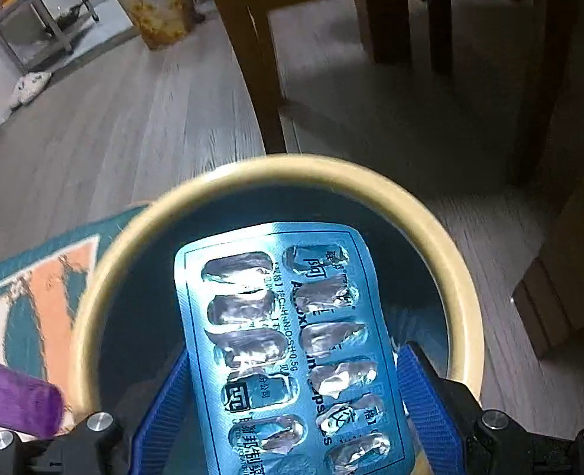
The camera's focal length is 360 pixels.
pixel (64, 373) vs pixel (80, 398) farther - pixel (64, 373)
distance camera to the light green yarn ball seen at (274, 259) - not in this picture
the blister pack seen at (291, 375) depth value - 10.3cm
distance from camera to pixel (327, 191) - 24.7cm
